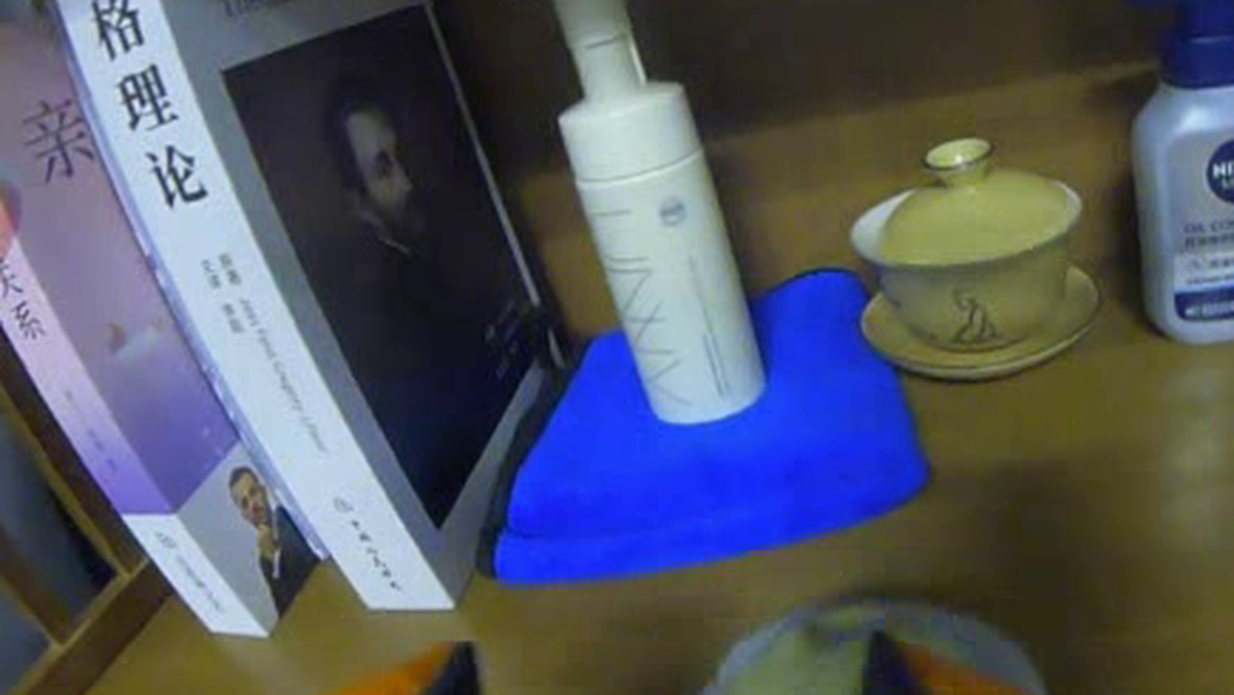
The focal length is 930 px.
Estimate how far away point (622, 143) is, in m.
0.28
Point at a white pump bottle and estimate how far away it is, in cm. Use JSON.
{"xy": [639, 165], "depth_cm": 28.0}
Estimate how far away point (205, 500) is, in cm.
25.9
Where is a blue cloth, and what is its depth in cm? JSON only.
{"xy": [639, 492], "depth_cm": 27.3}
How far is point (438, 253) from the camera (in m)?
0.31
